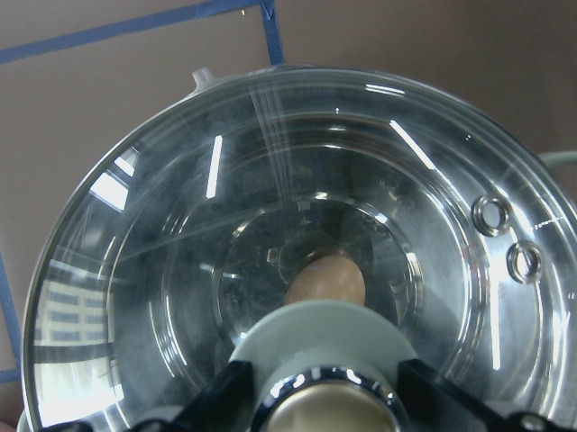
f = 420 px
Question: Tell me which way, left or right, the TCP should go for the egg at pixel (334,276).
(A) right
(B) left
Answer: (A)

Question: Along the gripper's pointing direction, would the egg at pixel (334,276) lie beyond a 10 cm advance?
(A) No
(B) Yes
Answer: (A)

